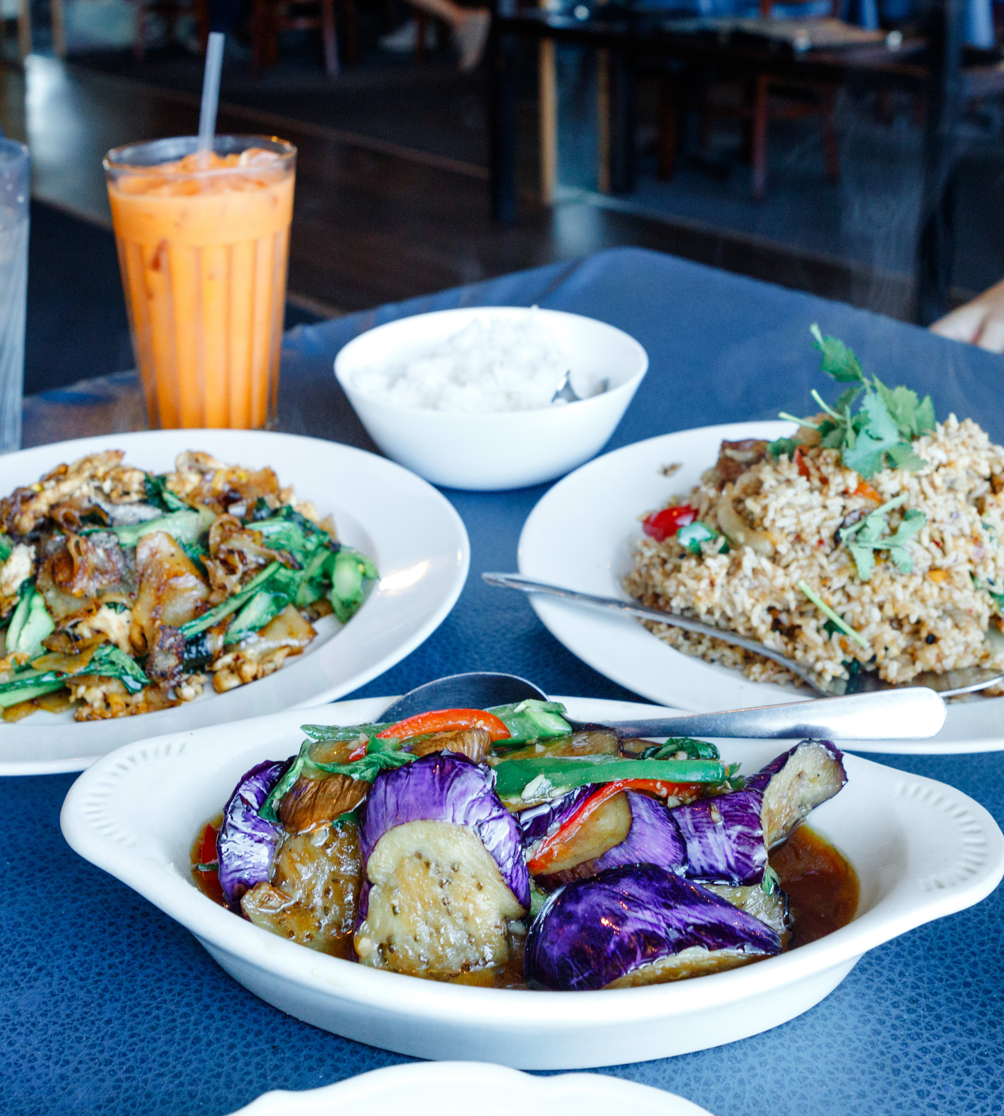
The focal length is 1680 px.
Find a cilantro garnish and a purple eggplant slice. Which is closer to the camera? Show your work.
Cilantro garnish: at (870, 420), depth ~ 65.1 cm
Purple eggplant slice: at (639, 931), depth ~ 44.9 cm
Depths: 44.9 < 65.1
Answer: purple eggplant slice
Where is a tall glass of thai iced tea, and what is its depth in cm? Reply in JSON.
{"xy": [205, 272], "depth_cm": 83.7}
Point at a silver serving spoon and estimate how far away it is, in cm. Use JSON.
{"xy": [711, 724], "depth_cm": 51.9}
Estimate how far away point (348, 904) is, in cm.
47.6
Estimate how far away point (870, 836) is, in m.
0.497
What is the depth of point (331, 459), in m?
0.774
